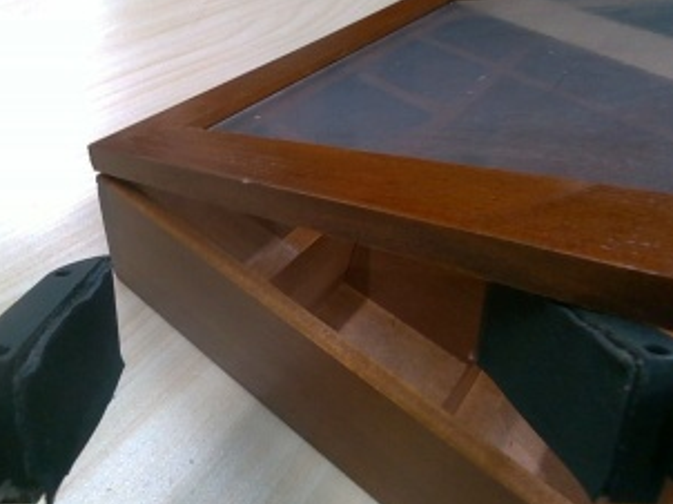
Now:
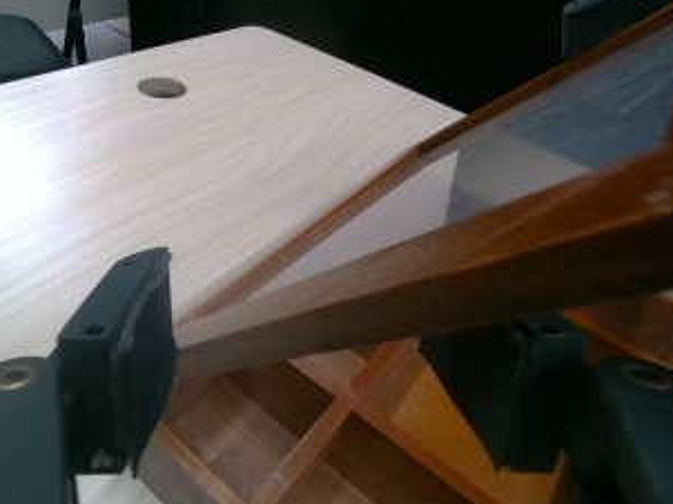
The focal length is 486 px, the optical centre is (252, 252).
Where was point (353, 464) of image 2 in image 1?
[376, 273]
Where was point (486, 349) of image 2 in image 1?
on the gripper
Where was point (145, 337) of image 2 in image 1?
on the gripper
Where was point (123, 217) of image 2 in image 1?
[121, 71]
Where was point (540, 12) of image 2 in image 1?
out of view
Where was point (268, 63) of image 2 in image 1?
out of view
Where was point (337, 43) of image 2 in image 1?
out of view
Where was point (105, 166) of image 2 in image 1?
[101, 28]
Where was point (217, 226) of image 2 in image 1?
[223, 79]
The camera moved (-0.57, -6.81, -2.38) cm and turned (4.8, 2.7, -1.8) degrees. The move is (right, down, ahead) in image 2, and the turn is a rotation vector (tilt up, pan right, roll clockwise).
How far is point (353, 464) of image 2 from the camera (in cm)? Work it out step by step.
Same point in image 1: (376, 273)
Lens distortion: small
With the camera's turn undone = (376, 273) rotated by (-4.8, -2.7, 1.8) degrees = (351, 317)
Parallax in y = 317 - 464 = -147 px
Pixels from centre = 317 - 252 = 65 px
Depth = (focal length × move down - pixels from centre × move ahead) / parallax = (486 × (-6.81) - 65 × (-2.38)) / (-147) = (-3309.66 - (-154.7)) / (-147) = -3154.96 / (-147) = 21.5 cm
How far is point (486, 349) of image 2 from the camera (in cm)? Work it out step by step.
Same point in image 1: it moves with the camera, so can't triangulate
Depth ≈ 7.6 cm
